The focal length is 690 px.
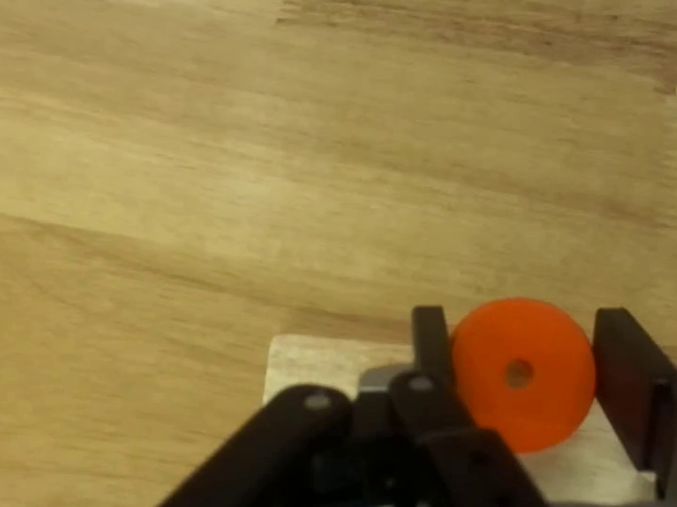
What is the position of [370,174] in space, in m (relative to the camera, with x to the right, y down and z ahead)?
(0.010, -0.025, 0.216)

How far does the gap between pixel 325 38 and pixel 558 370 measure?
0.130 m

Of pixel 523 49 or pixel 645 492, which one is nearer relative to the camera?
pixel 645 492

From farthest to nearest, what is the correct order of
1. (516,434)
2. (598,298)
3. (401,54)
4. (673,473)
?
(401,54), (598,298), (516,434), (673,473)

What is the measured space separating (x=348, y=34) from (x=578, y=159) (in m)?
0.084

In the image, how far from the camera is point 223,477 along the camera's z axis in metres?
0.100

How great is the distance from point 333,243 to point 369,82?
5.4 centimetres

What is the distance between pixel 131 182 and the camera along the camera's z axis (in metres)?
0.221

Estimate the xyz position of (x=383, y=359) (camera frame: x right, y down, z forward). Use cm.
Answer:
(1.2, 2.9, 18.8)

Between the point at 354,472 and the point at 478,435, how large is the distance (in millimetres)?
26

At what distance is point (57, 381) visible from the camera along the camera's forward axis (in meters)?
0.209

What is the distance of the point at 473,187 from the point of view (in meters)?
0.212

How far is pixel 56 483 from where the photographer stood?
0.663 feet

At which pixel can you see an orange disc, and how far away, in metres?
[523,403], 0.162 metres

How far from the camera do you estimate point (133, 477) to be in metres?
0.201

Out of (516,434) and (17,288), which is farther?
(17,288)

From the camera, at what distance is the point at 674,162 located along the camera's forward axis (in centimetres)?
21.0

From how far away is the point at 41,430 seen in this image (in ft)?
0.675
